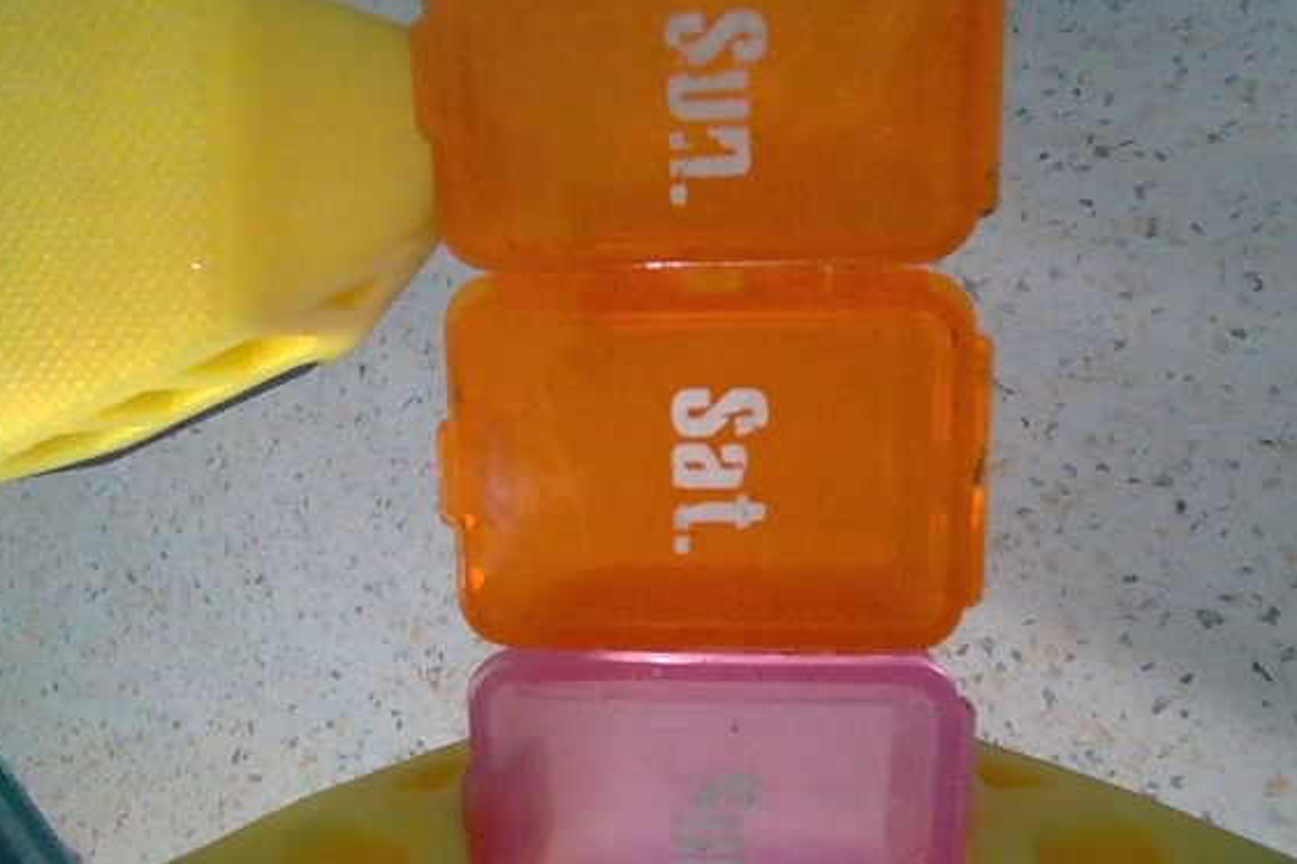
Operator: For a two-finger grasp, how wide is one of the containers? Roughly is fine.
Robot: Probably around 3cm.
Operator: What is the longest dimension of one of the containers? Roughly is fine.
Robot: Roughly 4cm at its longest.
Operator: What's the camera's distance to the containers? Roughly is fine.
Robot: I'd say 7cm.
